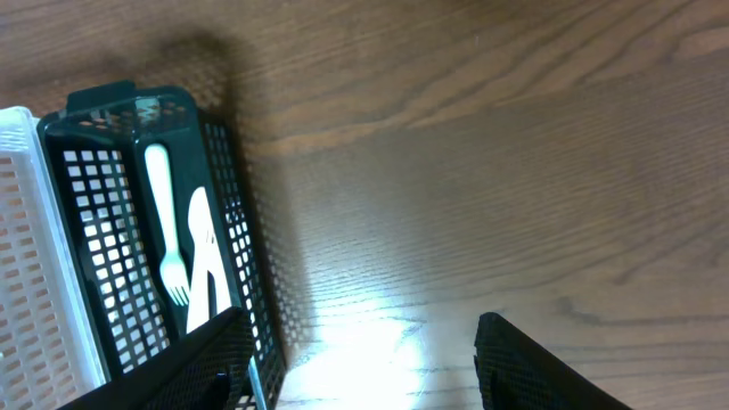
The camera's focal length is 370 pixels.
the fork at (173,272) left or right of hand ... Left
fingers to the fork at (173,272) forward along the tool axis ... 21.9 centimetres
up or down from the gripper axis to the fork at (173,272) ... Down
